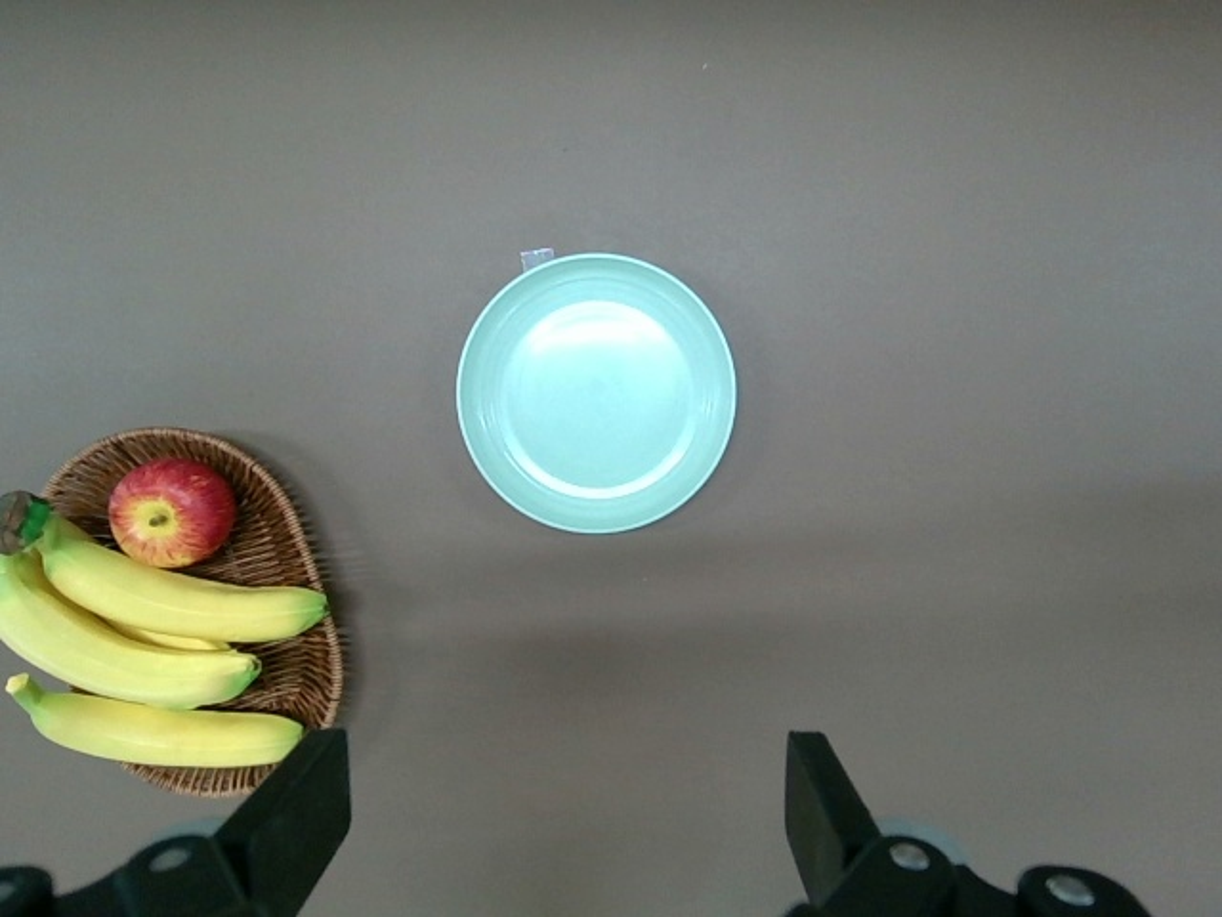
range to the red apple = 19.6 in
est. distance the red apple seen at (172,505) to the plate seen at (596,367) = 12.0 in
the plate seen at (596,367) width = 7.8 in
